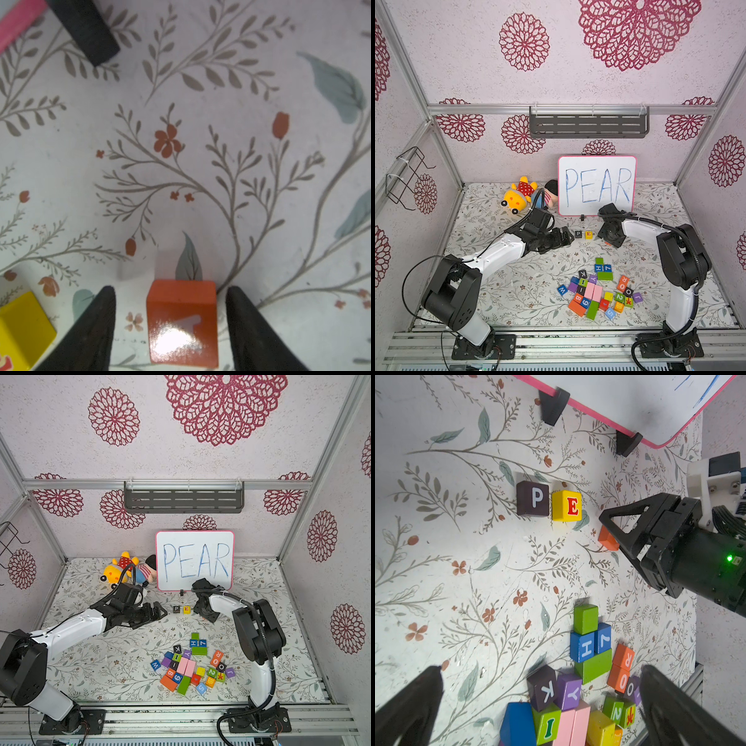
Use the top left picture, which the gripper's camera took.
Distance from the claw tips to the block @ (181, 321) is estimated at 1 cm.
